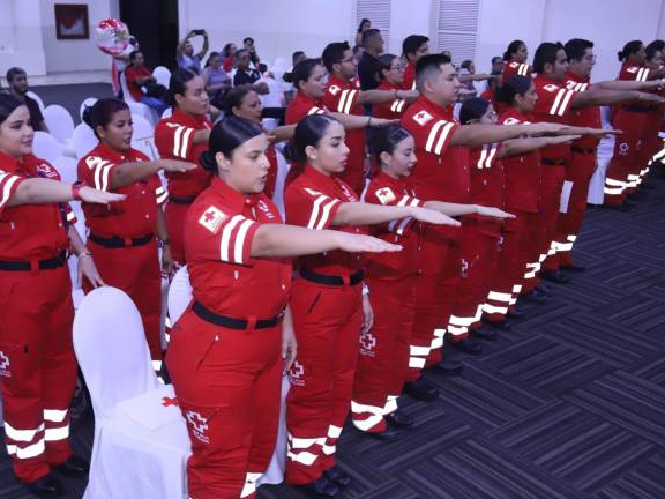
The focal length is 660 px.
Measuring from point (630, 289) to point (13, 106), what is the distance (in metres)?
4.71

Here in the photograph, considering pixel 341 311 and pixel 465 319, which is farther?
pixel 465 319

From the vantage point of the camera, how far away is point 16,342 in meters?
2.55

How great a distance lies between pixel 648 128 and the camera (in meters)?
7.52

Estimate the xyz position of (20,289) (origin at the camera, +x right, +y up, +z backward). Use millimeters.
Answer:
(-1200, -153, -2510)

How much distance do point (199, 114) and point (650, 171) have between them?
24.6ft

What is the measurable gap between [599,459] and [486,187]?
1.65m

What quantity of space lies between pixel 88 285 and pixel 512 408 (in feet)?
7.68

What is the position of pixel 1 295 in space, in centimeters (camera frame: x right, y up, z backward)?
(-127, -18, -251)

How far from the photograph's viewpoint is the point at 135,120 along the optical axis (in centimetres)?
627

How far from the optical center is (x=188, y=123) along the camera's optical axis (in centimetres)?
378

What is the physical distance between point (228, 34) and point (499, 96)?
13104 mm

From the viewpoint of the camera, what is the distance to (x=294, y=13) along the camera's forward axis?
15427mm

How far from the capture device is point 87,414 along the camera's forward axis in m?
3.41

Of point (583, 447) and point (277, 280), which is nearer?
point (277, 280)

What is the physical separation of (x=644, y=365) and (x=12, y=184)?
3.76m

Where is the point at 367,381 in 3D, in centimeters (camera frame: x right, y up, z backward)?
(17, -64, -321)

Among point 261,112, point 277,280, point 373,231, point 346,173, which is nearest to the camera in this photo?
point 277,280

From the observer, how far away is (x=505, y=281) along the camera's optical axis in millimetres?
4473

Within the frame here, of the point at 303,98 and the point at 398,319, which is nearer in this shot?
the point at 398,319

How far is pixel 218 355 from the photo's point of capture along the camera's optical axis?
205 cm

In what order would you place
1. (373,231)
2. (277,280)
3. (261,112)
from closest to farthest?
(277,280) < (373,231) < (261,112)

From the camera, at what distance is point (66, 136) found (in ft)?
23.9
